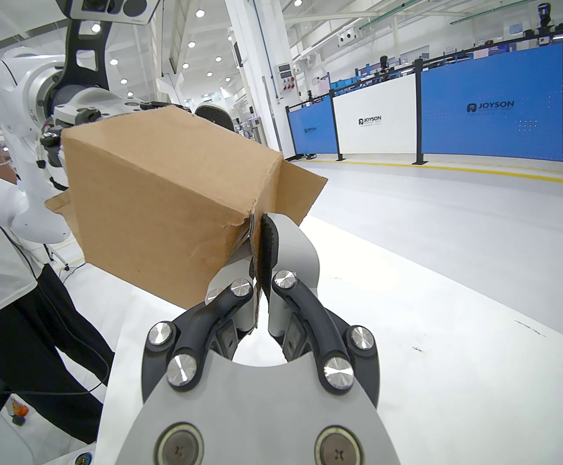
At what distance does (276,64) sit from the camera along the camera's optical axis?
12.412 feet

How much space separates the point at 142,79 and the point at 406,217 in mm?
6610

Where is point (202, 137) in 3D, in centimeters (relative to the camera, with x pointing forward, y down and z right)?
(11.7, -5.1, -3.5)

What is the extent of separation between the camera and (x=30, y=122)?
199 millimetres

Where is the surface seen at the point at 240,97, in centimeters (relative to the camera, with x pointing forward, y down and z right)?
(506.8, -321.5, -59.8)

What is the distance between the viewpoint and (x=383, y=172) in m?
2.87

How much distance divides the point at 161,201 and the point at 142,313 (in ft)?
1.74

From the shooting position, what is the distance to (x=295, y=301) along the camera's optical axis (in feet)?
0.25

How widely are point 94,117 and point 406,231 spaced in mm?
1940

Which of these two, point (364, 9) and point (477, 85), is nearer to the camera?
point (477, 85)

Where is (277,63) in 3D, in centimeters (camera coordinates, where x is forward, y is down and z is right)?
(377.9, -308.8, 23.2)

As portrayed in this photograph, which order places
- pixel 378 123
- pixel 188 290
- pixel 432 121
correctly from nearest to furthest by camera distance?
1. pixel 188 290
2. pixel 432 121
3. pixel 378 123

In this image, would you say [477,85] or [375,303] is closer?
[375,303]

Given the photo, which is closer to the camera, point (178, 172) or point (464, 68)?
point (178, 172)

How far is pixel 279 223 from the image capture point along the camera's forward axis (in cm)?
10.7

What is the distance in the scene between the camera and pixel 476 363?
227 millimetres

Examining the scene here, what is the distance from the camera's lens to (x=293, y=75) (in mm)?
3909

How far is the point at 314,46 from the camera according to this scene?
472.2 centimetres

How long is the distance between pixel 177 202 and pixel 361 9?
20.762 ft

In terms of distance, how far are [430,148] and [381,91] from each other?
101.1 centimetres

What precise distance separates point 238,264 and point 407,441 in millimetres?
272

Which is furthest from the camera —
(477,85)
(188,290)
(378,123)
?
(378,123)

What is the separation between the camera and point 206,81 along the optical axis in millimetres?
5261
